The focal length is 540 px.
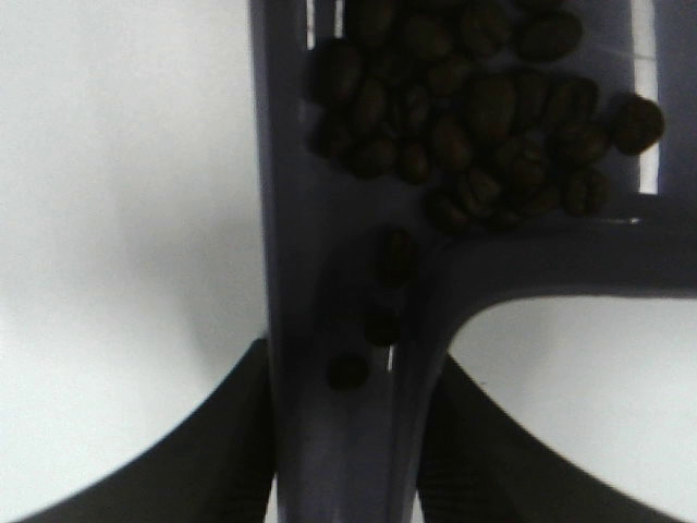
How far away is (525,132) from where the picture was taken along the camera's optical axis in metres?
0.10

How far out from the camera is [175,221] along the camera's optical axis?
109mm

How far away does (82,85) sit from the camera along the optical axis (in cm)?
9.7

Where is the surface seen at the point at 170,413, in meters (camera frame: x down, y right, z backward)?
(0.043, -0.044, -0.134)

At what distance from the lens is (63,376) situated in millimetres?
128

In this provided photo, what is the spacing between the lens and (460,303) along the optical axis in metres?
0.12

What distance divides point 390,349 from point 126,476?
2.61 inches

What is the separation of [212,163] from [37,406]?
0.08 meters

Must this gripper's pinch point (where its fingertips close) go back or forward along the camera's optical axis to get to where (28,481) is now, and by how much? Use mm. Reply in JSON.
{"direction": "forward", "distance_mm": 25}

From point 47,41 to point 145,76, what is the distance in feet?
0.06

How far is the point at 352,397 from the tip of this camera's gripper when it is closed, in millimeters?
9

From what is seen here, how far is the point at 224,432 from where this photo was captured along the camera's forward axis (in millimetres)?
80

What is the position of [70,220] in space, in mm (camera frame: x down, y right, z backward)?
(-3, -55, -109)

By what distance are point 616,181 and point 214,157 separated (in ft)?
0.26

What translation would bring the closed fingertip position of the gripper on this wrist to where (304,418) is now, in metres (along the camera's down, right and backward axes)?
(0.012, -0.010, -0.008)

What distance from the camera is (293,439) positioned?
0.13 meters

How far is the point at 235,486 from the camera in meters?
0.07

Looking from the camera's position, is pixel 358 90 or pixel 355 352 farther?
pixel 355 352

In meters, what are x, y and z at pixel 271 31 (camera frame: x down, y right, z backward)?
(-0.036, -0.013, -0.094)

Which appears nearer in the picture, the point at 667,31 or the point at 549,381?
the point at 667,31

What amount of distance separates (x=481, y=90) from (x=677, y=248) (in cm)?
5.6

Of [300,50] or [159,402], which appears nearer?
[300,50]

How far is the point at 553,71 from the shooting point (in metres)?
0.10

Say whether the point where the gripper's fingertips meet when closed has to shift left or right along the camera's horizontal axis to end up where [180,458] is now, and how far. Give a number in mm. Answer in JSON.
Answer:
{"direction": "left", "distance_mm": 22}

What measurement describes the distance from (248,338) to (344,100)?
5.9cm
